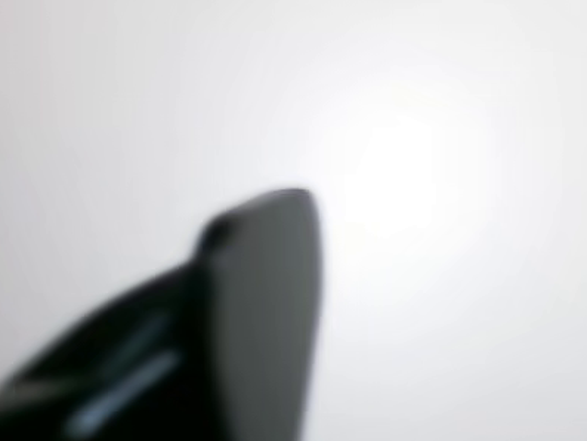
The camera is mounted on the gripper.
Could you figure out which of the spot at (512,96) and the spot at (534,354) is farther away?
the spot at (512,96)
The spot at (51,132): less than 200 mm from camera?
nope
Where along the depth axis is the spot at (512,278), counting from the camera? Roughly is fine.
274 mm
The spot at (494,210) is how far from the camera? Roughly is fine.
286 mm
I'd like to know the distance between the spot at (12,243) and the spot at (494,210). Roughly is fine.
154 mm
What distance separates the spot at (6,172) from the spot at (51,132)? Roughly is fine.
19 mm
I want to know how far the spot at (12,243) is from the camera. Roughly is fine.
267 mm
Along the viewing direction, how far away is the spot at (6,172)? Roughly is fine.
277 mm
